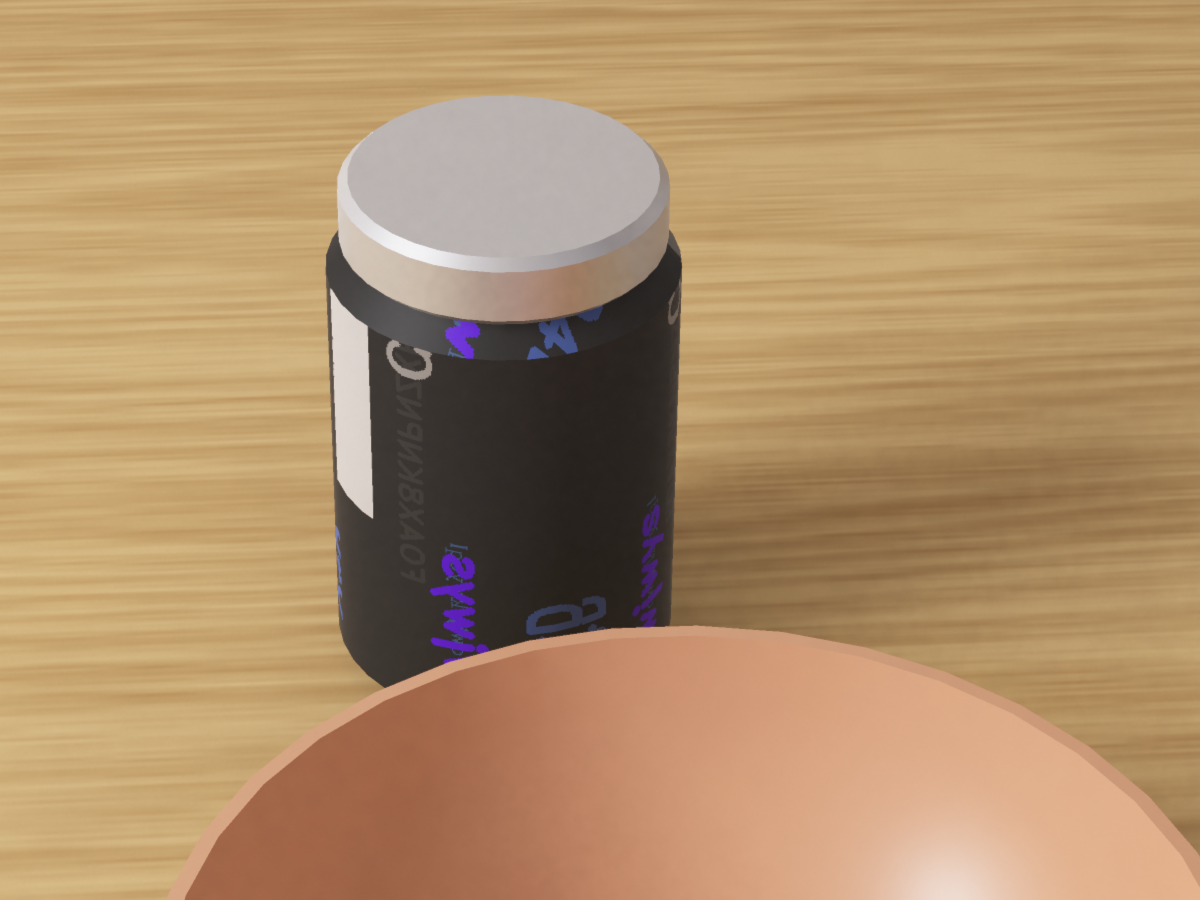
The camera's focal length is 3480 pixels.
The direct distance between the spot at (564, 677) and the jar at (501, 382) works out to 58 mm.
Taking depth into account, the spot at (965, 368) and the spot at (1014, 540) are 68 mm apart.
Of the jar at (501, 382) and the spot at (1132, 575), the one with the larger depth is the spot at (1132, 575).
When the spot at (965, 368) and the spot at (564, 677) are compared by camera distance, the farther is the spot at (965, 368).
The z-distance from the camera to the spot at (615, 881) is 656 mm.
Seen from the camera, the spot at (1014, 540) lies at a depth of 774 mm.
The spot at (141, 259) and the spot at (315, 840) differ in depth, and the closer of them is the spot at (315, 840).
